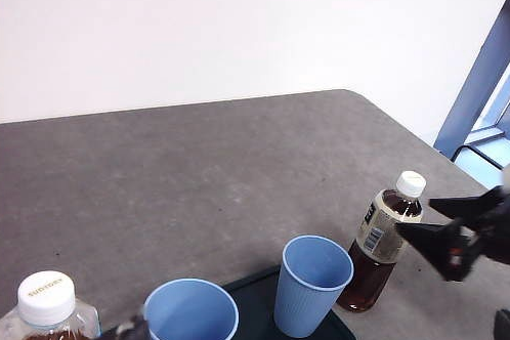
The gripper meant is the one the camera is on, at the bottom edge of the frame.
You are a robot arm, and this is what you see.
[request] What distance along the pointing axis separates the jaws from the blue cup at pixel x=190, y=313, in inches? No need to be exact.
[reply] 12 in forward.
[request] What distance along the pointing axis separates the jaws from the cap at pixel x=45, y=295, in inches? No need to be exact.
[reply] 5 in forward.
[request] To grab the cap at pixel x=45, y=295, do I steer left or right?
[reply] Left!
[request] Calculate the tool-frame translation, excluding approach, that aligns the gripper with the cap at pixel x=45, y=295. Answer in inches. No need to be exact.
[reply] To center the cap at pixel x=45, y=295 on the tool axis, the gripper moves 7 in to the left and 3 in down.
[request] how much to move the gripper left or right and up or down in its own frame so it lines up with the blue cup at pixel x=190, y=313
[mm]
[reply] It's 132 mm to the left and 184 mm down in the gripper's frame.
